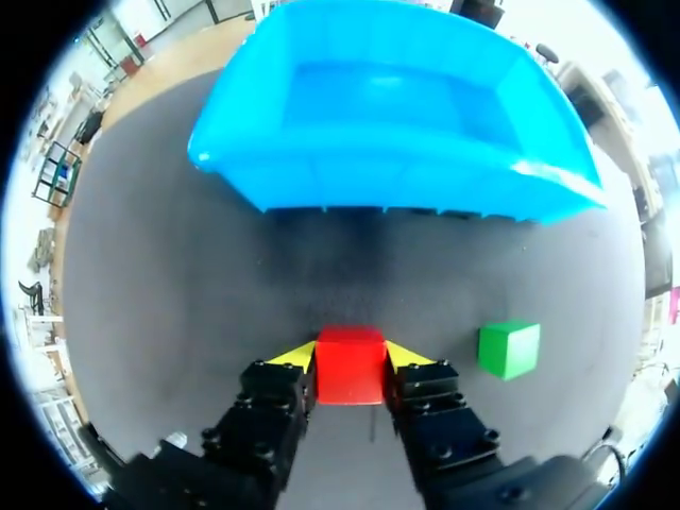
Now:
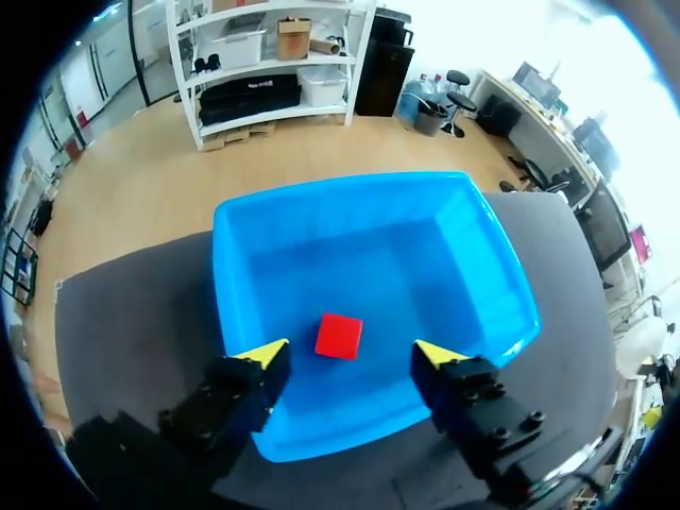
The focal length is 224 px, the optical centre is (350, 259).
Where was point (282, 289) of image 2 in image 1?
[322, 90]
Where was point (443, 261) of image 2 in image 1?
[501, 126]
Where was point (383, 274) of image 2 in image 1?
[434, 105]
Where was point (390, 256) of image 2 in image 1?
[444, 97]
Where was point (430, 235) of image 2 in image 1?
[490, 103]
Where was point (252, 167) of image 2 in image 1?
hidden
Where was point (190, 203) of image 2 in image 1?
hidden
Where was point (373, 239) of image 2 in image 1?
[429, 81]
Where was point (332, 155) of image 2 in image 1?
hidden
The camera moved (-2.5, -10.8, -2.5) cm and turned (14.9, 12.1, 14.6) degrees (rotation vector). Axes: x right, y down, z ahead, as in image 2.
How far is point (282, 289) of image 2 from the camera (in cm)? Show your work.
Match in image 1: (322, 90)
Lens distortion: too large to triangulate
Depth ≈ 18.3 cm
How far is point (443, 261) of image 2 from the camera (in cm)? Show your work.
Match in image 1: (501, 126)
Lens distortion: too large to triangulate
Depth ≈ 22.3 cm
